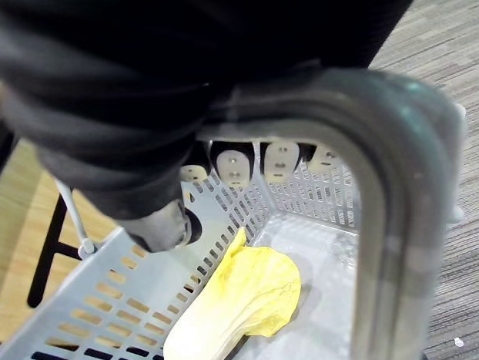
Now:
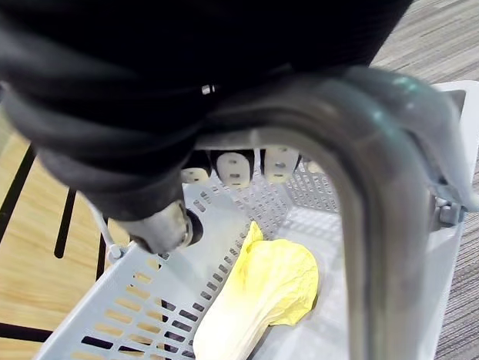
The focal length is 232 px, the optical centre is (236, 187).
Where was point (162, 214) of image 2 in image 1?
on the gripper
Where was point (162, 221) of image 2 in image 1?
on the gripper
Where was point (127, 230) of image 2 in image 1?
on the gripper
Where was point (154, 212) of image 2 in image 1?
on the gripper
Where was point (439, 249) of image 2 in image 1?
out of view
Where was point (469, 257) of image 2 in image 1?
out of view
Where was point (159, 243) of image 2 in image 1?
on the gripper
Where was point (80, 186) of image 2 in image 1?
on the gripper
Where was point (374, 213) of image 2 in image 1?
on the gripper
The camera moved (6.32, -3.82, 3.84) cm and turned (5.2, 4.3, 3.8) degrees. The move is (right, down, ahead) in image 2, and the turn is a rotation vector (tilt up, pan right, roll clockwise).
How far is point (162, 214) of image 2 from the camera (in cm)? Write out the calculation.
Same point in image 1: it moves with the camera, so can't triangulate
Depth by eye ≈ 8.1 cm
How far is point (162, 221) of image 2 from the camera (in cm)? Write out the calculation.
Same point in image 1: it moves with the camera, so can't triangulate
Depth by eye ≈ 8.3 cm
